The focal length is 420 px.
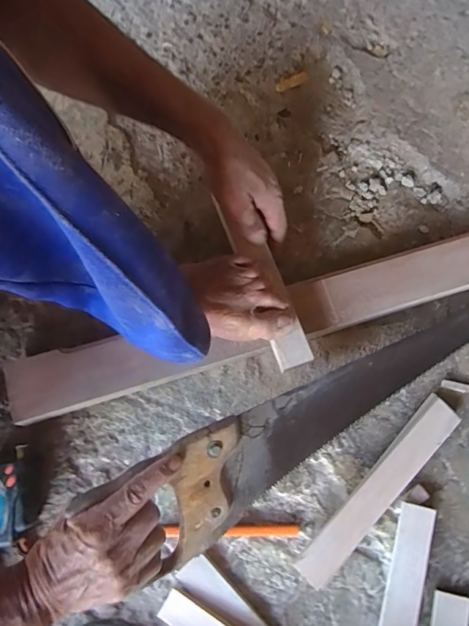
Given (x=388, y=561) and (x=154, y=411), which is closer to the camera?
(x=388, y=561)

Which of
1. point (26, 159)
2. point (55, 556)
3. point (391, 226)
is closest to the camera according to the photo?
point (26, 159)

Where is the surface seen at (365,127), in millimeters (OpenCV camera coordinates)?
(191, -264, 612)

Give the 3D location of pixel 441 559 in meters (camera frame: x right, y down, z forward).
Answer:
(0.230, 0.274, 0.422)

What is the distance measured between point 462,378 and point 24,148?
1.621 feet

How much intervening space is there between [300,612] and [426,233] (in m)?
0.493

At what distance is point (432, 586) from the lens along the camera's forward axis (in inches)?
16.26

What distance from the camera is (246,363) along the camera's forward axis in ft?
1.677

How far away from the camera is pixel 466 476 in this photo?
17.66 inches

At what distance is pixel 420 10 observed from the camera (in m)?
0.674

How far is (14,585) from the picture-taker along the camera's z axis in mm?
339

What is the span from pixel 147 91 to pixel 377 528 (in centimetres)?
49.7

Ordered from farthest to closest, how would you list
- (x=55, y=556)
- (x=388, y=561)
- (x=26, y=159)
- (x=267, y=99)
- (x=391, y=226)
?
(x=267, y=99)
(x=391, y=226)
(x=388, y=561)
(x=55, y=556)
(x=26, y=159)

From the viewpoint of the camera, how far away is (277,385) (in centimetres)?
50.0

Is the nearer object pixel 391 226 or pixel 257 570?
pixel 257 570

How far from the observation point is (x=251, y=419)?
41.5 centimetres

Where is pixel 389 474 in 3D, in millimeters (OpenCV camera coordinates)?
(175, 182, 440)

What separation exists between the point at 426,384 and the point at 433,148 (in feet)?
1.134

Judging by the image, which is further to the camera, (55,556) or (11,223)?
(55,556)

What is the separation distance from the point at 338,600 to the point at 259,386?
25.1 centimetres

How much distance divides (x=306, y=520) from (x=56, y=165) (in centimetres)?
42.1

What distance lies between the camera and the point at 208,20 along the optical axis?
68.5cm

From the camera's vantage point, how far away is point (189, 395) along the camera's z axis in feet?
1.671
